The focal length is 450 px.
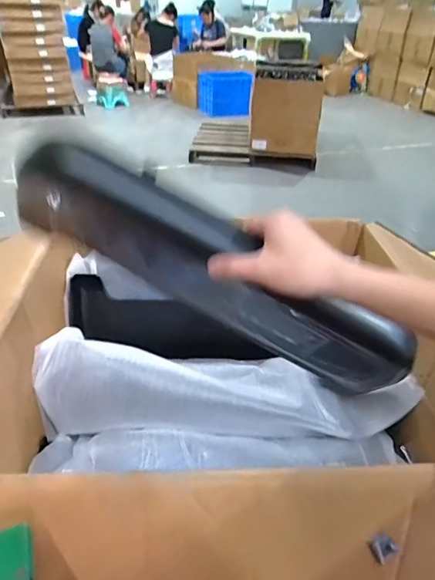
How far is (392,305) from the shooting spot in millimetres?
389

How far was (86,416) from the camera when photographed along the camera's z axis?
0.641 metres

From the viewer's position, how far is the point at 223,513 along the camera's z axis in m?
0.412

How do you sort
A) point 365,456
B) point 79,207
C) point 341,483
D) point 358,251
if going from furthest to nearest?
point 358,251 > point 365,456 > point 79,207 > point 341,483

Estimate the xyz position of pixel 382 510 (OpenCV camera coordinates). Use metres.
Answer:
(0.153, 0.204, 0.420)

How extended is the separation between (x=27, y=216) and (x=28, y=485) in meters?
0.292

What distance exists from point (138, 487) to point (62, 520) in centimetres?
7.8

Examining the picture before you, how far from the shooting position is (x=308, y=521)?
1.405 ft

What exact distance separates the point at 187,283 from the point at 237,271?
8.9 centimetres

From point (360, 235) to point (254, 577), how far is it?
0.617 metres

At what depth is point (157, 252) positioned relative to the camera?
0.484 meters

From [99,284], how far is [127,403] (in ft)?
0.931

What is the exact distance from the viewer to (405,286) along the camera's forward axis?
1.231 ft

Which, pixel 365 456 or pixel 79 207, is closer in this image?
pixel 79 207

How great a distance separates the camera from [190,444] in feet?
2.008

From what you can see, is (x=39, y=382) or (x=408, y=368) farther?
(x=39, y=382)

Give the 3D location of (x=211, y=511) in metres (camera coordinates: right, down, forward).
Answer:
(-0.005, 0.200, 0.409)

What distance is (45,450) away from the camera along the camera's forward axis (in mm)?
669

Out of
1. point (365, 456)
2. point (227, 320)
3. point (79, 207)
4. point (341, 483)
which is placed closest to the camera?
point (341, 483)

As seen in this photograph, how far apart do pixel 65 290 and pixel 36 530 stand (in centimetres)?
46.6

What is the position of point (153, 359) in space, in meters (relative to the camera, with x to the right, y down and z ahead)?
(-0.092, 0.099, 0.652)

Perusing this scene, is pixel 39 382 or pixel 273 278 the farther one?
pixel 39 382

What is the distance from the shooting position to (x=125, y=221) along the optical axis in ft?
1.520
